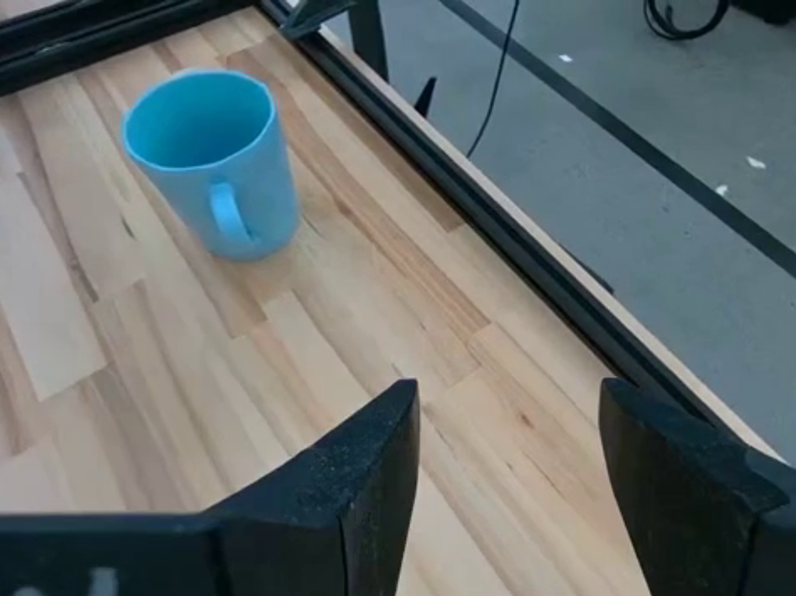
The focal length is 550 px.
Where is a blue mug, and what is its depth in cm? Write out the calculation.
Pixel: (202, 135)
Endpoints: (172, 204), (278, 117)
Apparent span = √((278 − 172)² + (204 − 117)²) = 137 px
Physical span ≈ 8.4 cm
Depth = focal length × physical span ÷ apparent span = 550 × 8.4 ÷ 137 = 33.7 cm
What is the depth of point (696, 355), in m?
1.337
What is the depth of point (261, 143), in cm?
31.6
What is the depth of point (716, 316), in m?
1.396
